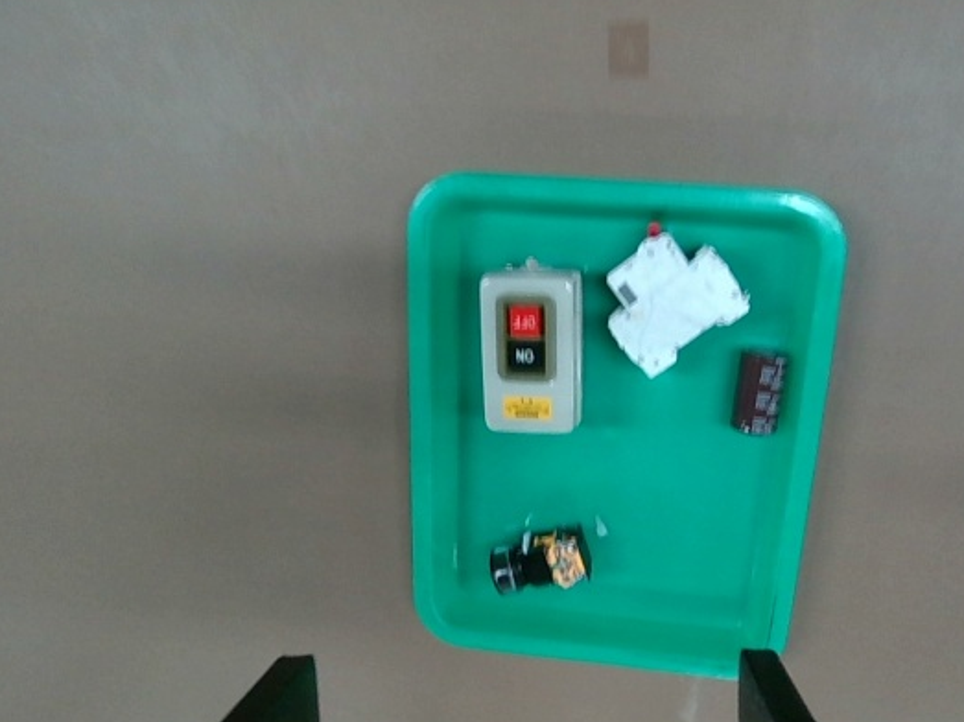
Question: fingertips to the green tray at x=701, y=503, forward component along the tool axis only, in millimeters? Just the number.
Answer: 327

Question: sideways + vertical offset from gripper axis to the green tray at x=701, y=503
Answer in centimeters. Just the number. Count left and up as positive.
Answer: -9.5, -4.1

